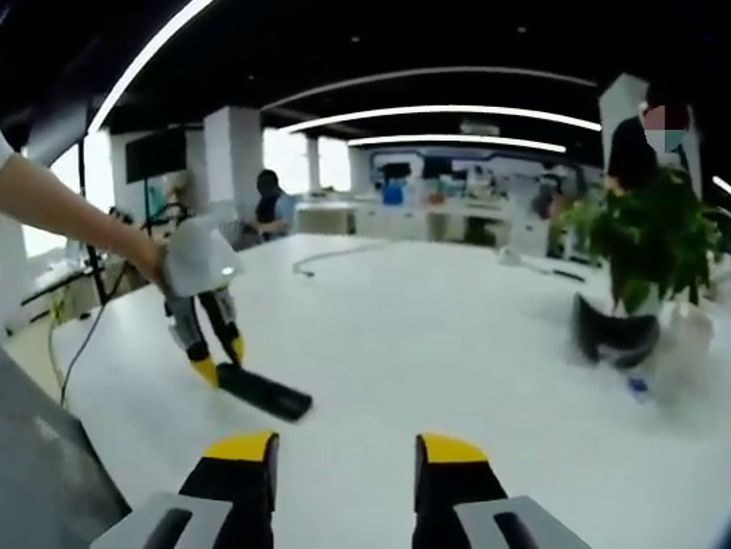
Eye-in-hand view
The spot at column 319, row 217 sits 329 cm from the camera.
Comparing the remote control located at column 262, row 391 and the spot at column 174, row 168, the smaller distance from the camera belongs to the remote control located at column 262, row 391.
The white table located at column 449, row 341 sits 42 cm from the camera.
Straight-line distance, the remote control located at column 262, row 391 to the white table located at column 449, row 341: 28 cm.
The depth of the spot at column 242, row 319 is 50 cm.
